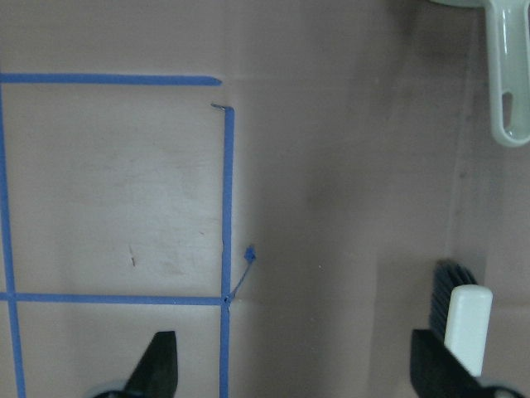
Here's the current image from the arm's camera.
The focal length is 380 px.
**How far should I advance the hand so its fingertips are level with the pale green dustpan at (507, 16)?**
around 177 millimetres

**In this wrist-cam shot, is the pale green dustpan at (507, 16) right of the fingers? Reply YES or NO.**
YES

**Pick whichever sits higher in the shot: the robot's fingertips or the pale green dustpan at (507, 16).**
the pale green dustpan at (507, 16)

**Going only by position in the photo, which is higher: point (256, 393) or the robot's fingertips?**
the robot's fingertips

